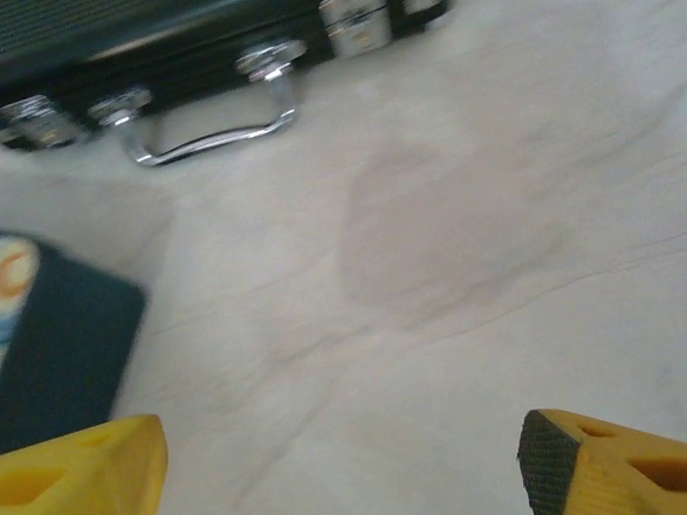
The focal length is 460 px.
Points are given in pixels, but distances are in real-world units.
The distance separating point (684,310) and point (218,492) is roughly 9 inches.
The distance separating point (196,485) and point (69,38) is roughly 9 inches.
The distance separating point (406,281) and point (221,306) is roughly 4 inches.
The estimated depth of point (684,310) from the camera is 8 inches.
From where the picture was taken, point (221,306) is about 10 inches away.
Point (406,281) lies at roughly 9 inches from the camera.
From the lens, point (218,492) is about 8 inches away.
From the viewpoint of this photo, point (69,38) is 9 inches away.
